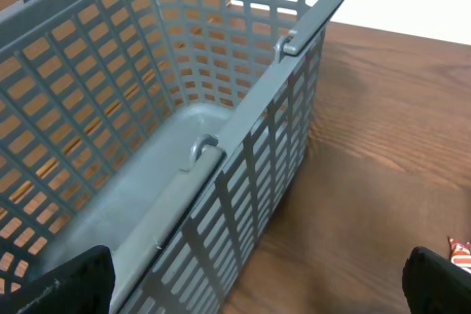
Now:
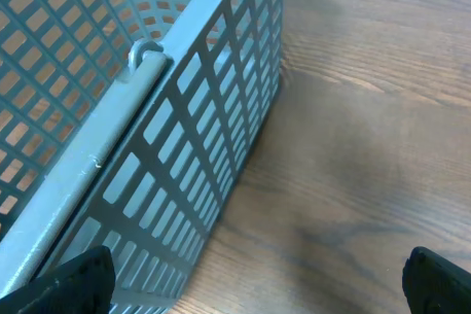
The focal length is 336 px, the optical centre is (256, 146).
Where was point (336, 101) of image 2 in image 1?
[358, 175]
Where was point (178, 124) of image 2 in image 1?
[217, 200]
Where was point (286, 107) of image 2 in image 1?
[309, 176]
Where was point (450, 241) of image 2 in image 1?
out of view
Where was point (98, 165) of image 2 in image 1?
[159, 246]
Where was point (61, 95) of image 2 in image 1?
[102, 147]
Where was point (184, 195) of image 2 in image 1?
[211, 262]
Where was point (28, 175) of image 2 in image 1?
[61, 218]
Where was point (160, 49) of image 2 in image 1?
[216, 143]
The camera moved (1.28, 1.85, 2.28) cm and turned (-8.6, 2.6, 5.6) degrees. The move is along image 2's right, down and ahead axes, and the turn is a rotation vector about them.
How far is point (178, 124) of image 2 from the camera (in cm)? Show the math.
In image 1: (217, 200)
Lens distortion: small
Without the rotation = (217, 200) rotated by (8.6, -2.6, -5.6) degrees = (205, 154)
Parallax in y = 154 - 124 = 30 px
Pixels from centre = 154 - 146 = 8 px
Depth = (focal length × move down - pixels from centre × move ahead) / parallax = (336 × 1.85 - 8 × 2.28) / 30 = (621.6 - 18.24) / 30 = 603.36 / 30 = 20.1 cm
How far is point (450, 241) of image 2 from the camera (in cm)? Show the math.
In image 1: out of view, so can't triangulate
Estimated depth ≈ 34.9 cm
